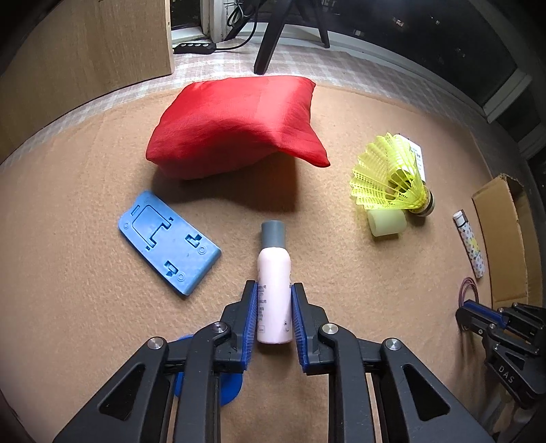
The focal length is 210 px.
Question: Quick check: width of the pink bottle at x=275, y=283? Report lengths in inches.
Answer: around 0.7in

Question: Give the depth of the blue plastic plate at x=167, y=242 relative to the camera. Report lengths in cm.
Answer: around 12.0cm

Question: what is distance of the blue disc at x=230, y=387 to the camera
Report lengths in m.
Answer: around 0.093m

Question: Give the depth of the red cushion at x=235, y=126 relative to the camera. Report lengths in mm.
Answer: around 105mm

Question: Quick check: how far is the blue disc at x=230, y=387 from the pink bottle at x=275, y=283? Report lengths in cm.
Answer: around 6.8cm

